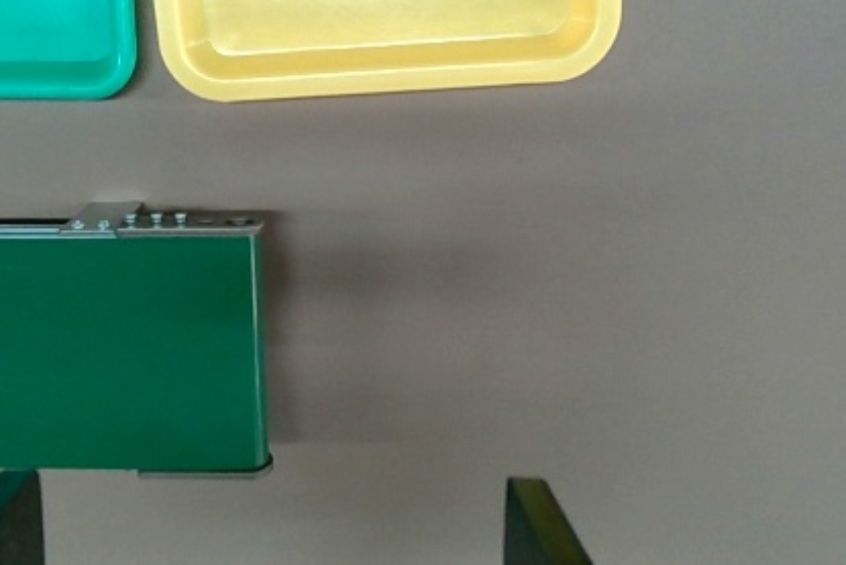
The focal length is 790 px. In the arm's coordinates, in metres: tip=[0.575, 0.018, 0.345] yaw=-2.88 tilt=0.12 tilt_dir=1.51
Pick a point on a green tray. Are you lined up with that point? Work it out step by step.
Green tray: at (76, 345)
Spot straight below the gripper: (331, 175)
Gap right in the image ≈ -0.148 m
Gap up in the image ≈ -0.088 m
Image right, in the arm's axes = (cos(yaw), sin(yaw)) = (cos(-2.88), sin(-2.88)) = (-0.966, -0.259)
Image up, in the arm's axes = (-sin(yaw), cos(yaw)) = (0.259, -0.966)
Move = gap right × image right + gap up × image up = -0.148 × (-0.966, -0.259) + (-0.088) × (0.259, -0.966) = (0.120, 0.123) m
Target = tip + move = (0.575, 0.018) + (0.120, 0.123) = (0.695, 0.141) m
Length of the move = √(0.120² + 0.123²) = 0.172 m
Lined up (within 0.02 m)? 0.172 ≥ 0.02, so no
